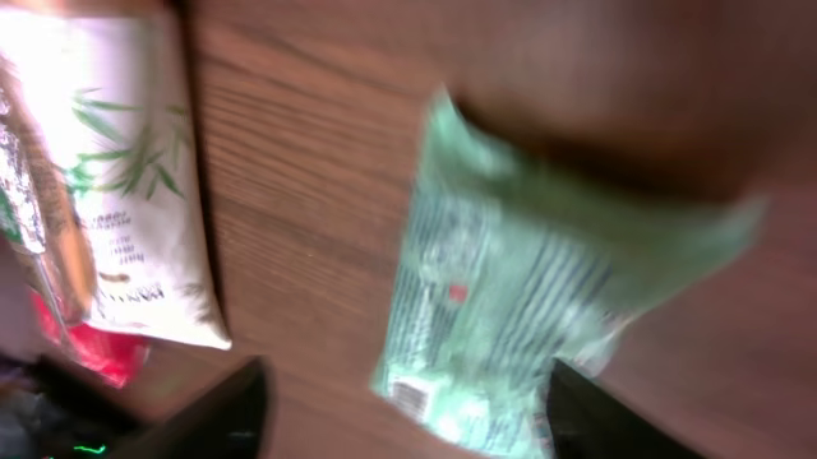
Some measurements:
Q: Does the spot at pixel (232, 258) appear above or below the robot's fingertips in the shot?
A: The spot at pixel (232, 258) appears above the robot's fingertips in the shot.
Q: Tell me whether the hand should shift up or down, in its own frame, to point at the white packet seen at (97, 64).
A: Go up.
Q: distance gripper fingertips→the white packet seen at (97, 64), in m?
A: Estimated at 0.127 m.
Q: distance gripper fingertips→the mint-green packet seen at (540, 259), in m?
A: Estimated at 0.047 m.
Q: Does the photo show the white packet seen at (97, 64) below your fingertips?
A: No.
